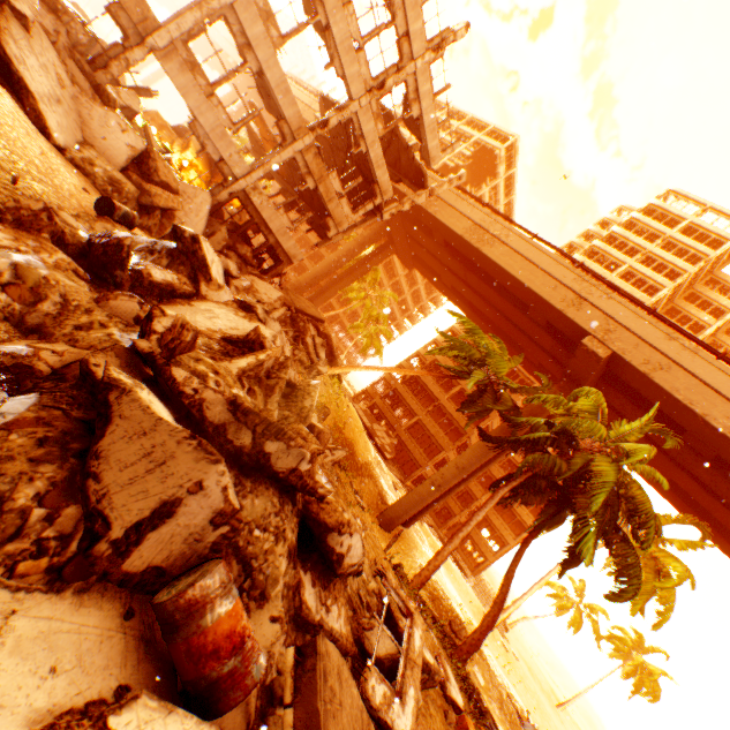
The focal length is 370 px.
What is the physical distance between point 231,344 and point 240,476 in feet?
9.90

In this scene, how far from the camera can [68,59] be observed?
1069 cm

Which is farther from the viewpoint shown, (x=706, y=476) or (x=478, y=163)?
(x=478, y=163)

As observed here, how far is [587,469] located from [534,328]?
15078mm

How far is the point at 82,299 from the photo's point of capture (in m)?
5.12

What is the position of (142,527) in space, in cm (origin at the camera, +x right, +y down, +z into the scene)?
(-174, 127, 290)

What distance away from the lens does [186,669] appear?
2.58 m

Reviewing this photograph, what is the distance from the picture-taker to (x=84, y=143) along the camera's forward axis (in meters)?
10.0

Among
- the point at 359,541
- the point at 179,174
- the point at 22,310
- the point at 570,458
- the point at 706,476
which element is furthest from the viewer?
the point at 706,476

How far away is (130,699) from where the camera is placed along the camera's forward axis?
90.4 inches

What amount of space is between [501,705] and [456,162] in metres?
61.5

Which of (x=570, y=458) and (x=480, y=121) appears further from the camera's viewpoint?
(x=480, y=121)

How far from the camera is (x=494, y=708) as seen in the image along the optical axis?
19.1 m

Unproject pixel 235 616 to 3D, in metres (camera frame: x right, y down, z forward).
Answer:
(-0.97, 1.88, 2.76)

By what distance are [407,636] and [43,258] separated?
835cm

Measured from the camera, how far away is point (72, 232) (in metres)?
6.75

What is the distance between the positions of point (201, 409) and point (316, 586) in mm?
3157

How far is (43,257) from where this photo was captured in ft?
17.1

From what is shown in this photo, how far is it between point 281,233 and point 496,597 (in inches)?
727

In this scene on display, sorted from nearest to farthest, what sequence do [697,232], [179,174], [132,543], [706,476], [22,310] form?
1. [132,543]
2. [22,310]
3. [179,174]
4. [706,476]
5. [697,232]

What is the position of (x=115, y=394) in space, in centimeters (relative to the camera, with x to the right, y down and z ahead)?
(-218, 26, 323)

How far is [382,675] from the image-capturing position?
5.71 m

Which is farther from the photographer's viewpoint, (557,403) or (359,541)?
(557,403)
